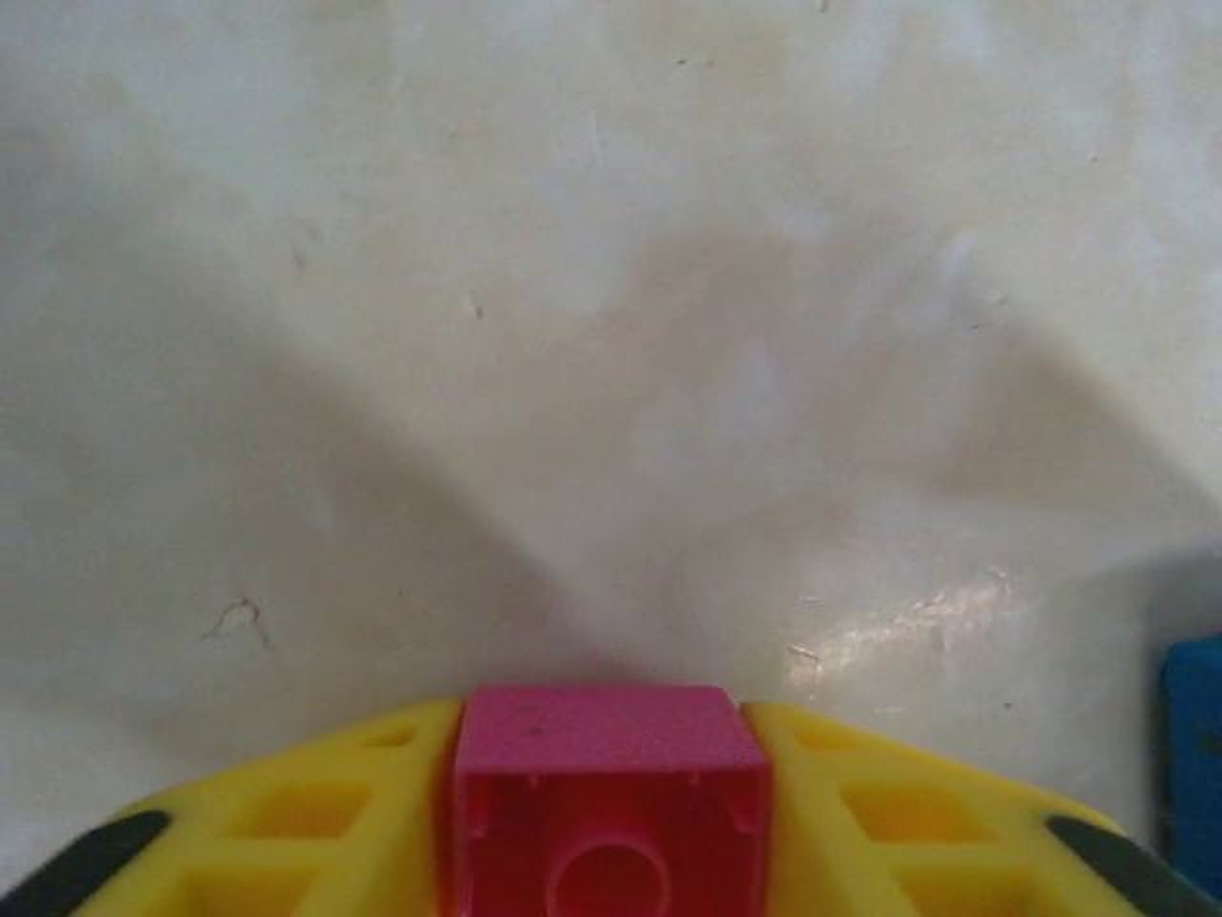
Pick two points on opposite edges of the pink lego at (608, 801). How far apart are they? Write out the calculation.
True span: about 3.2 cm
Opposite edges: (451, 801), (770, 801)
Span in pixels = 770 - 451 = 319 px
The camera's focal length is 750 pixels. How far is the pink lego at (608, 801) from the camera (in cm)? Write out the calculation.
Distance from the camera = focal length * true span / span in pixels = 750 * 3.2 / 319 = 7.5 cm
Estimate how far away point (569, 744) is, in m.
0.078
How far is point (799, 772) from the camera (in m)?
0.072
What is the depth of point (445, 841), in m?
0.078
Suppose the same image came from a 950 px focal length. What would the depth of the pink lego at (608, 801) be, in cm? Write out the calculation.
Distance from the camera = focal length * true span / span in pixels = 950 * 3.2 / 319 = 9.5 cm
